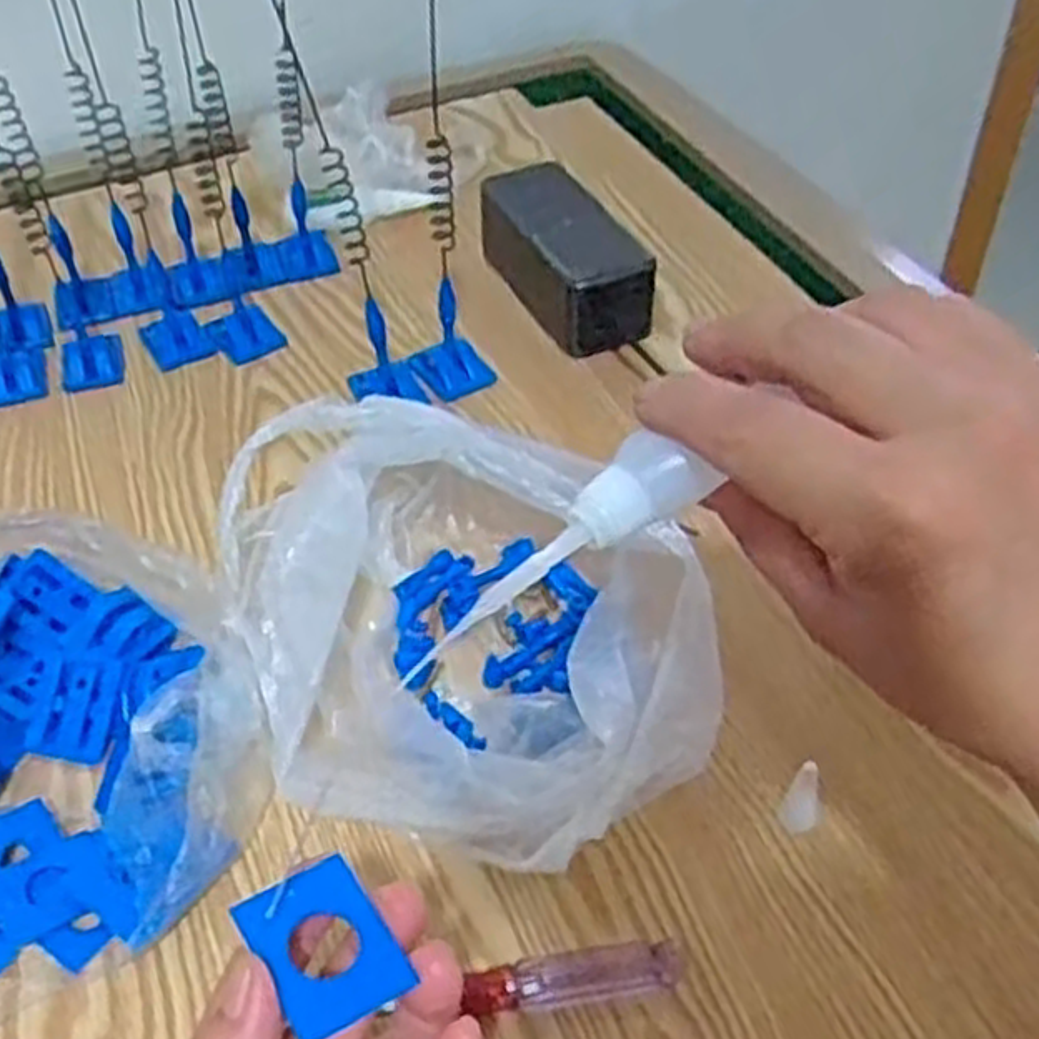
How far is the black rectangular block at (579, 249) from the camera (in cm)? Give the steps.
Endpoints: (492, 175), (641, 341)
Real size ≈ 12.7 cm
Size in the image = sqrt((641 - 492)^2 + (341 - 175)^2) = 223 px
Focal length ≈ 1160 px
Distance from the camera = focal length * real size / size in the image = 1160 * 12.7 / 223 = 66.1 cm
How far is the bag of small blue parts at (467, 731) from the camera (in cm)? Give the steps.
Endpoints: (228, 609), (715, 609)
Real size ≈ 19.5 cm
Size in the image = 715 - 228 = 487 px
Distance from the camera = focal length * real size / size in the image = 1160 * 19.5 / 487 = 46.4 cm
